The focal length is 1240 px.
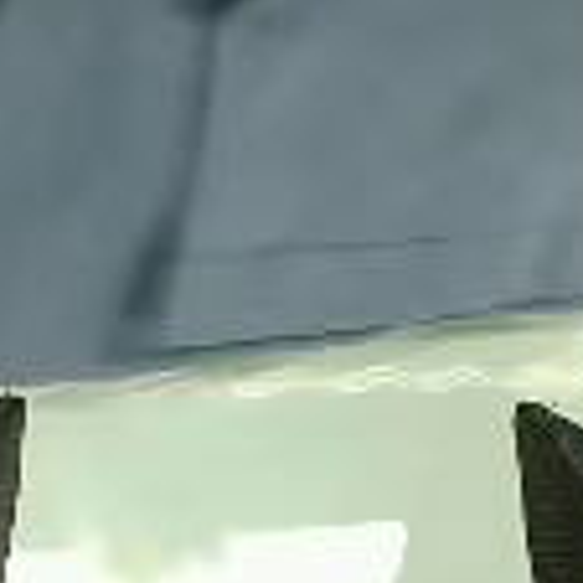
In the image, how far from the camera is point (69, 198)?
0.28 meters

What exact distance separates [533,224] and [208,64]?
13.0cm

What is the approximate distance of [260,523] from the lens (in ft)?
1.17

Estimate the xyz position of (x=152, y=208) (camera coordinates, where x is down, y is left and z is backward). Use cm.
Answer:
(-2.0, 3.3, -29.6)

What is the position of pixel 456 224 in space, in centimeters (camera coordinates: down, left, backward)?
(-1.9, -4.7, -35.5)

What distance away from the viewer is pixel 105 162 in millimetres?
283

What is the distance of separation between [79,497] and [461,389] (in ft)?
0.43

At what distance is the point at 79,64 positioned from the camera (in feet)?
0.88

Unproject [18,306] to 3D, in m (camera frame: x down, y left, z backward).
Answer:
(0.004, 0.062, -0.282)

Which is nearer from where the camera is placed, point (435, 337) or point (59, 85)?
point (59, 85)

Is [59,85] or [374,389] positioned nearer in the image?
[59,85]

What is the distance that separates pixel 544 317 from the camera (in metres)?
0.40

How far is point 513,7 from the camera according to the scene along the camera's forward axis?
33.2 centimetres

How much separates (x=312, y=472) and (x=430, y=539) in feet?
0.21

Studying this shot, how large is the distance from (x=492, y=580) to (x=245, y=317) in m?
0.17

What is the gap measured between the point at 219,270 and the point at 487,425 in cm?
12.9

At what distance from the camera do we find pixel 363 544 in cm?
38.7

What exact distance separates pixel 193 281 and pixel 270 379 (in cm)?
4.4

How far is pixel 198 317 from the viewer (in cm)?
31.7

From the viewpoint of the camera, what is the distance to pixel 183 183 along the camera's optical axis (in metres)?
0.30
